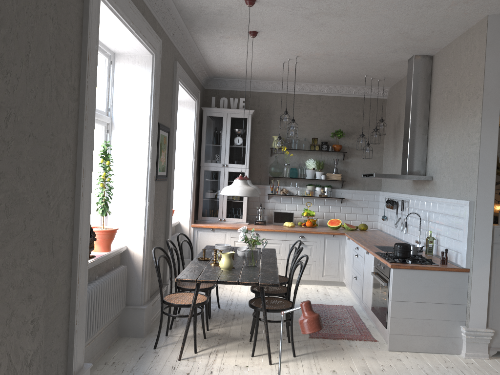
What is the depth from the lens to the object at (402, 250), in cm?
446.6
